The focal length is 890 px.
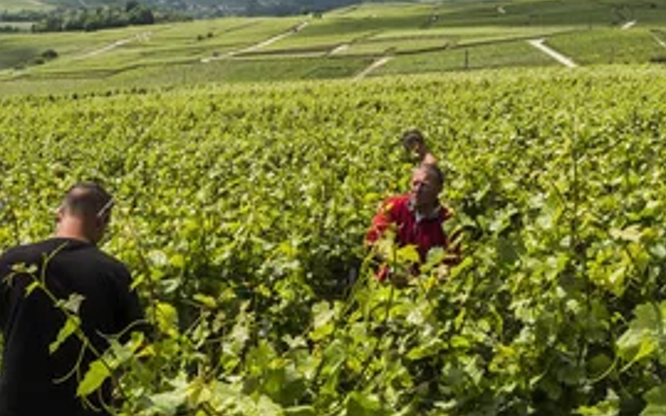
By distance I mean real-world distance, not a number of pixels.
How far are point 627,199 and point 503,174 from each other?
4108mm

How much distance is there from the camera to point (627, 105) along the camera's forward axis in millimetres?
20415

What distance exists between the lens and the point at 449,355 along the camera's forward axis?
3.99 m

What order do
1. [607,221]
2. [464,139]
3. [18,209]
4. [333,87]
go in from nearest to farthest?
[607,221], [18,209], [464,139], [333,87]

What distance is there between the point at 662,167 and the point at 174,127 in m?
21.4

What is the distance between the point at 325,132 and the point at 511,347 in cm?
1755

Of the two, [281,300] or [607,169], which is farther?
[607,169]

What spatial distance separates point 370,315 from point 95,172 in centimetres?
1520

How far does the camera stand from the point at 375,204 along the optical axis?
9.15 m

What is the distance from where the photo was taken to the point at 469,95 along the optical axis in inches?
1399

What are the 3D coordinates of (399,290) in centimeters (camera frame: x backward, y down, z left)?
(-431, 40, -32)

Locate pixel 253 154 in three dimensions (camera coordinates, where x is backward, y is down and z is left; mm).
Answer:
(-16356, -985, 1445)

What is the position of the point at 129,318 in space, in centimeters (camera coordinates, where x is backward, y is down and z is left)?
(-405, 49, 91)

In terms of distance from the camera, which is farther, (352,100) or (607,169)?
(352,100)

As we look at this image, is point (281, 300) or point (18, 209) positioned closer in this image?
point (281, 300)

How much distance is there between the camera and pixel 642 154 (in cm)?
1080

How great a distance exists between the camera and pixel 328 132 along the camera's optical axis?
69.7ft

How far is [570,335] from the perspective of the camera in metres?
3.87

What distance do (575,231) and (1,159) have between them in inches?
790

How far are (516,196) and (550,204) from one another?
298cm

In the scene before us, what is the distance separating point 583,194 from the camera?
5.76 m

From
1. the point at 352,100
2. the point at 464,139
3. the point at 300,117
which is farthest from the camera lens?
the point at 352,100

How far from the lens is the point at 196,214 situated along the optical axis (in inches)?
315
